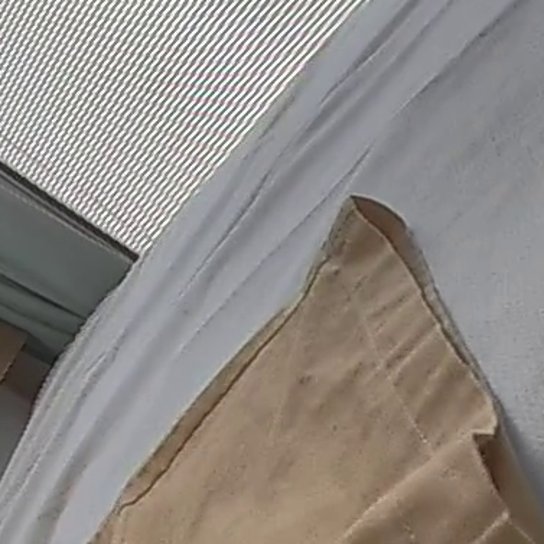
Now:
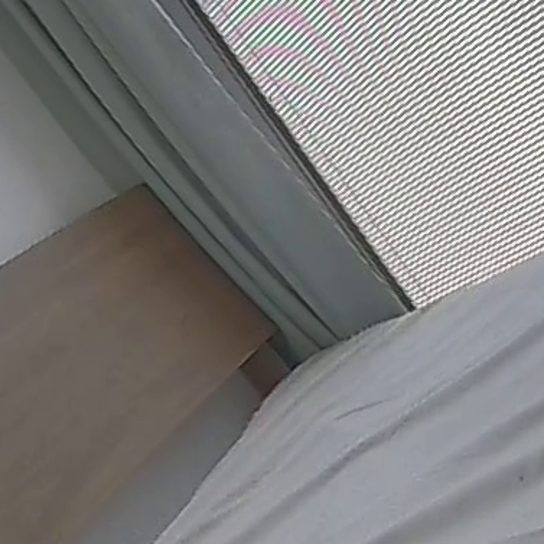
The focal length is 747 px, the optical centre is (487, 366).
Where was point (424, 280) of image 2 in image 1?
[145, 232]
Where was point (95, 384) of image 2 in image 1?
out of view
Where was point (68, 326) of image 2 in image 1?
out of view
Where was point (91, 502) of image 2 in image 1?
out of view
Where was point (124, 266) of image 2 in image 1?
out of view
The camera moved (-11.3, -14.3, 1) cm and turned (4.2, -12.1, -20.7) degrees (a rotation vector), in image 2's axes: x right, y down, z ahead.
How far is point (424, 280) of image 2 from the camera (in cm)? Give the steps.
Match in image 1: (145, 232)
Lens distortion: too large to triangulate
Estimated depth ~ 138.1 cm
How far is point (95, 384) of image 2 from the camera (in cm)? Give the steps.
Match in image 1: out of view, so can't triangulate
Estimated depth ~ 112.5 cm
